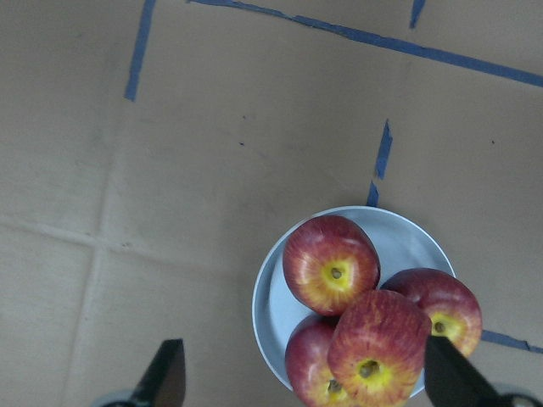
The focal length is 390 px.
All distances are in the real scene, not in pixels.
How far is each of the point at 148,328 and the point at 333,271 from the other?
189mm

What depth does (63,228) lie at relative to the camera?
1.186 ft

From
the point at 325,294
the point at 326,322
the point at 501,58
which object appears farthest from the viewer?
the point at 501,58

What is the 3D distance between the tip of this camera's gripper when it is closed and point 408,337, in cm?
10.3

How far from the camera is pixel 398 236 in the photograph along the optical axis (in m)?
0.35

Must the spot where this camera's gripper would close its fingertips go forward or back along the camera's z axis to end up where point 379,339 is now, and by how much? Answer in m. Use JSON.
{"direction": "forward", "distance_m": 0.073}

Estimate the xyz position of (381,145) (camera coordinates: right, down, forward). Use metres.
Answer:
(0.098, -0.053, 0.353)

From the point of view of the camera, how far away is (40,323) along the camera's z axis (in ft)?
1.20

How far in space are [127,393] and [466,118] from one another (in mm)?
401

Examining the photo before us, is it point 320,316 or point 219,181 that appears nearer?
point 320,316

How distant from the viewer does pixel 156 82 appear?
0.35 meters

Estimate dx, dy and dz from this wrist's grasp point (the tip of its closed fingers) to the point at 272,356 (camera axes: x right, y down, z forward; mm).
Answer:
(-12, 77, 189)

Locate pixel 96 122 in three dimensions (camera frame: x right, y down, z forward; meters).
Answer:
(-0.160, -0.075, 0.356)

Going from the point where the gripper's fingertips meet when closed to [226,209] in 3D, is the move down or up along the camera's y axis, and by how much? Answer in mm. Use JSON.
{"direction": "up", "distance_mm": 54}

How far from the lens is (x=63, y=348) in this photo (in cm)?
36.7

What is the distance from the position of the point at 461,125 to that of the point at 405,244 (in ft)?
0.39

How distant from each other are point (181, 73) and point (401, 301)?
263 mm

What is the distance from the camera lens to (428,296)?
0.952 feet

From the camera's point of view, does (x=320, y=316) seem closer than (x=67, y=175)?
Yes

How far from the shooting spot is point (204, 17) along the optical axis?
1.148 ft

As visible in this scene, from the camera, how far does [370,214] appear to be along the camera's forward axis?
339 mm

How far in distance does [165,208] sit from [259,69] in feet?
0.49

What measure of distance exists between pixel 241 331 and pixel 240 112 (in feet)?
0.66

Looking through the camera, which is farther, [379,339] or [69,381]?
[69,381]

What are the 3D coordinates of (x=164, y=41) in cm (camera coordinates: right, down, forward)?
(-9.7, -14.6, 35.1)

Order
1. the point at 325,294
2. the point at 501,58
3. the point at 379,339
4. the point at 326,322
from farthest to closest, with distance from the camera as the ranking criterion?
the point at 501,58 → the point at 326,322 → the point at 325,294 → the point at 379,339

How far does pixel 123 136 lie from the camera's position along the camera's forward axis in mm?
356
